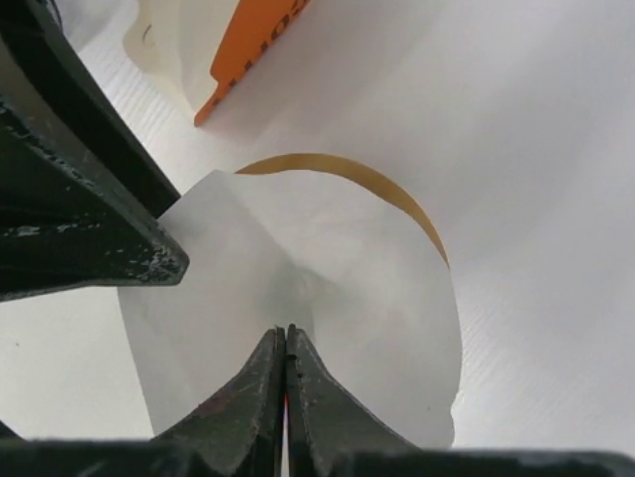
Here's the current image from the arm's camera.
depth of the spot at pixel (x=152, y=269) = 15.7 centimeters
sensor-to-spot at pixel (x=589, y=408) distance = 35.4 centimeters
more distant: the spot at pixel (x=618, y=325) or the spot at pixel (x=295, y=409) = the spot at pixel (x=618, y=325)
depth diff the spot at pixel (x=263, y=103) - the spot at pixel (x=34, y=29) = 23.1 centimeters
